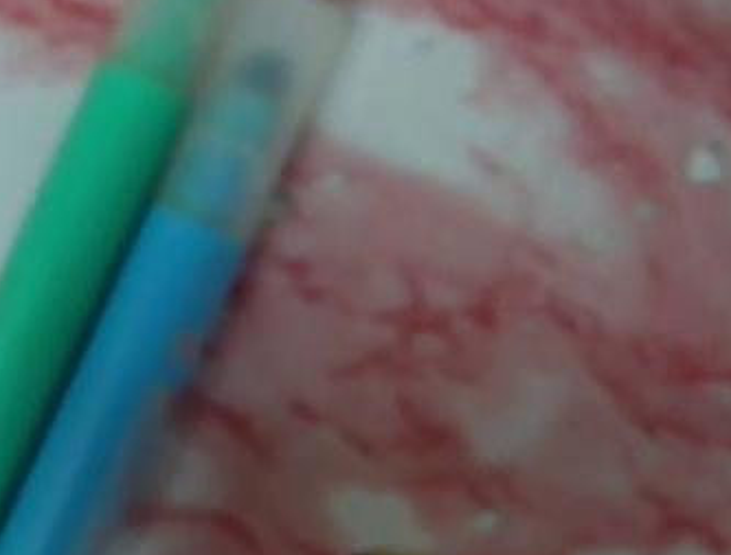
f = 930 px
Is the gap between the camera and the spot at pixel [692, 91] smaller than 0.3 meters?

Yes

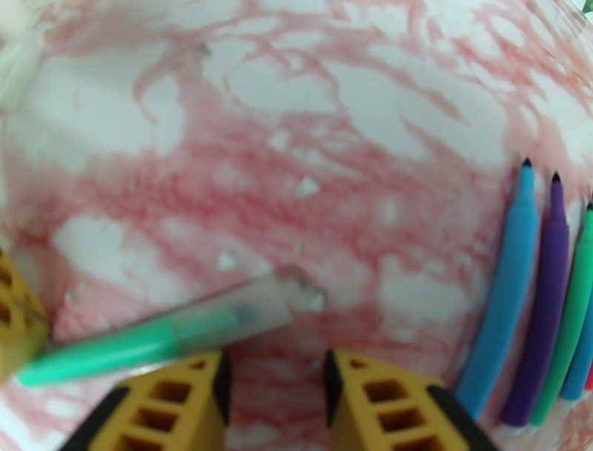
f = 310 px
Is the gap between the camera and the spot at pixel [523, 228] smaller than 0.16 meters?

Yes

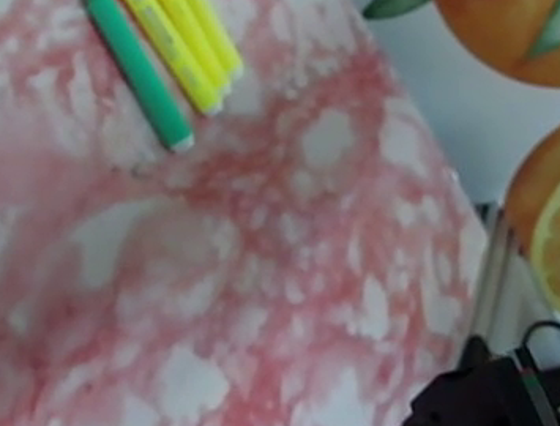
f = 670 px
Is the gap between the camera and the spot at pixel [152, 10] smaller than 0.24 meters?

No

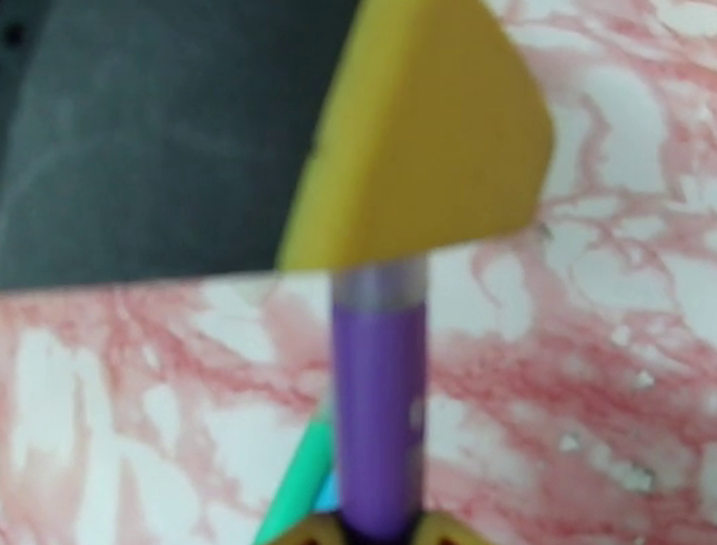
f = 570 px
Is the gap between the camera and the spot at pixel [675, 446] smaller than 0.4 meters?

Yes

